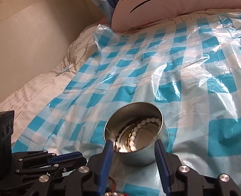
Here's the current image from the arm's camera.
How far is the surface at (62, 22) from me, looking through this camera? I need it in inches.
About 35.8 in.

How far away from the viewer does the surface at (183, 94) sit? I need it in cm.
It's about 24.2 cm away.

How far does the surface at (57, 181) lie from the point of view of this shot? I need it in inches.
2.7 in.

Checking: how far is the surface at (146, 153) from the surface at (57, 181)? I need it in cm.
Around 12.7 cm.

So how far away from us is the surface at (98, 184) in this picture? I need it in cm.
It's about 6.7 cm away.

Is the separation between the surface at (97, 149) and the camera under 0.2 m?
no

